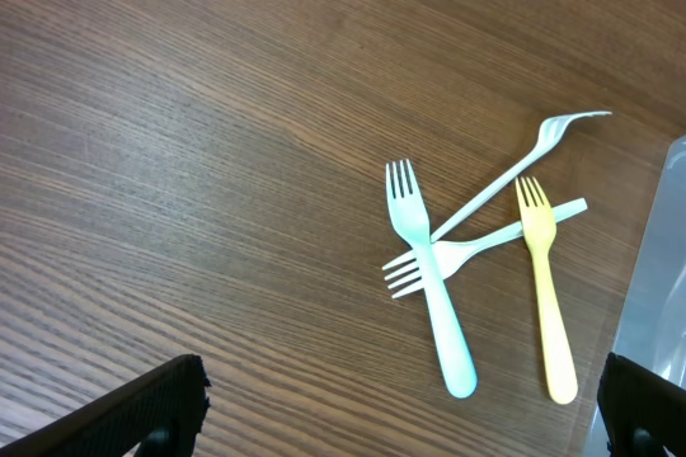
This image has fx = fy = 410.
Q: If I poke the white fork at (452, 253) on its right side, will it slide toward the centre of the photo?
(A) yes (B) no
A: A
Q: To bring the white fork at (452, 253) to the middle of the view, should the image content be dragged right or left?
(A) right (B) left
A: B
